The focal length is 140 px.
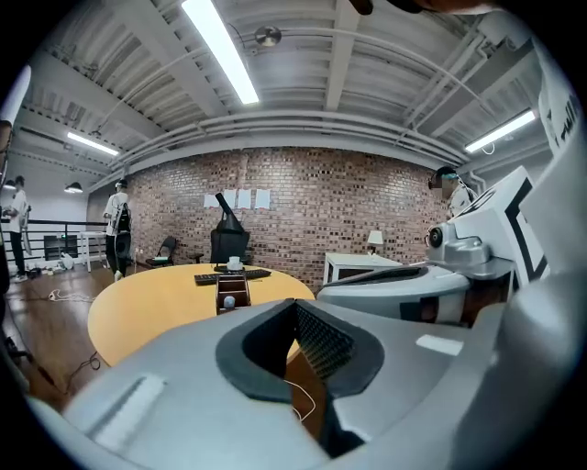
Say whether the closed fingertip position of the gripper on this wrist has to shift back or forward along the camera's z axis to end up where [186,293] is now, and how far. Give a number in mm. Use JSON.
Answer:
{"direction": "forward", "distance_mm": 389}

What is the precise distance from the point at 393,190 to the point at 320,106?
1.77 m

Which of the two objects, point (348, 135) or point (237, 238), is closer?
point (237, 238)

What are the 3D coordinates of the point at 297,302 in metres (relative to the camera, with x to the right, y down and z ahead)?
(0.004, 0.055, 0.101)

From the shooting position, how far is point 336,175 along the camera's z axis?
1.98 m

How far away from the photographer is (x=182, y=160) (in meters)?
2.15

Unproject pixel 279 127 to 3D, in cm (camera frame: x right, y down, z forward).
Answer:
(-20.2, -156.4, 175.8)

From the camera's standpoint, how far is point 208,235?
2.10 meters

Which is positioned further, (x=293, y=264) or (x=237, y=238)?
(x=293, y=264)

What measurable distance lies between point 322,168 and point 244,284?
79.84 inches

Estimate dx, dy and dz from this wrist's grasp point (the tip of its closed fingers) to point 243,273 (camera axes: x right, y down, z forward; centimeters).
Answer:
(-31.7, 20.1, 71.1)

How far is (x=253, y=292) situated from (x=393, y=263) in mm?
1510

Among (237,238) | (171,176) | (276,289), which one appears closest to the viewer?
(276,289)

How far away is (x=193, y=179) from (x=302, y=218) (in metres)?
2.09

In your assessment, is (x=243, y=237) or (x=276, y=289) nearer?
(x=276, y=289)

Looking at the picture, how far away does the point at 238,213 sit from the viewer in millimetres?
2058

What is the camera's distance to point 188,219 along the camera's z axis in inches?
83.95

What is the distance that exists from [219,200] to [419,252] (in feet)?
9.57

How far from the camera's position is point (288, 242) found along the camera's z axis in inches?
79.39

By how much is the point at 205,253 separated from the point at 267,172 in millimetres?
1690

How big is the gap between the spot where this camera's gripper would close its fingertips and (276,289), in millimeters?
620

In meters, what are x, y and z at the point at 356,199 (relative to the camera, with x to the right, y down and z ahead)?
(0.959, -0.498, 1.959)

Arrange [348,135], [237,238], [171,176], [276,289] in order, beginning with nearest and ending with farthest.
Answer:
[276,289] < [237,238] < [348,135] < [171,176]

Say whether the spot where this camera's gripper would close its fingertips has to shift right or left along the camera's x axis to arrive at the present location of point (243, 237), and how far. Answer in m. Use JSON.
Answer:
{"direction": "left", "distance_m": 0.658}

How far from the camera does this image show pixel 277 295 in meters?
0.61

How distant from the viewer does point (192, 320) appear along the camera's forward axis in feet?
1.10

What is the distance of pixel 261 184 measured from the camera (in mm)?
2039
